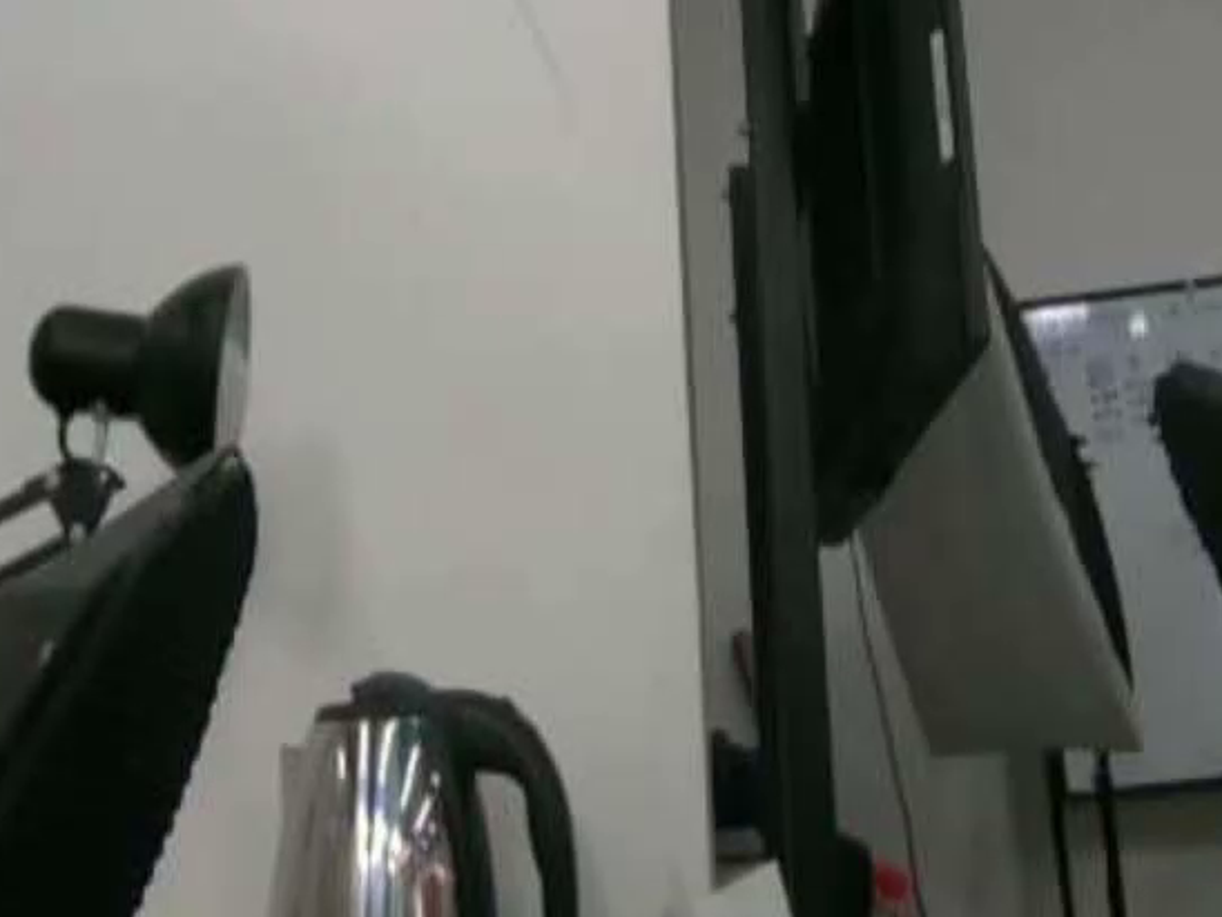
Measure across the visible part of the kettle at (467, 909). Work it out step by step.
Actual size ~ 20.3 cm
Opposite edges: (270, 902), (575, 914)
Apparent size = sqrt((575 - 270)**2 + (914 - 902)**2) = 305 px
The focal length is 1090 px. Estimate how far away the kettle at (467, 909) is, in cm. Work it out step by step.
Distance = focal length * actual size / apparent size = 1090 * 20.3 / 305 = 72.5 cm
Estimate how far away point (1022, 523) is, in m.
1.79
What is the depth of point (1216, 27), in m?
2.69
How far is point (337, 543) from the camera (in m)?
0.88
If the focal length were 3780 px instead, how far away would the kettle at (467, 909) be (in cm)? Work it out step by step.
Distance = focal length * actual size / apparent size = 3780 * 20.3 / 305 = 251.6 cm
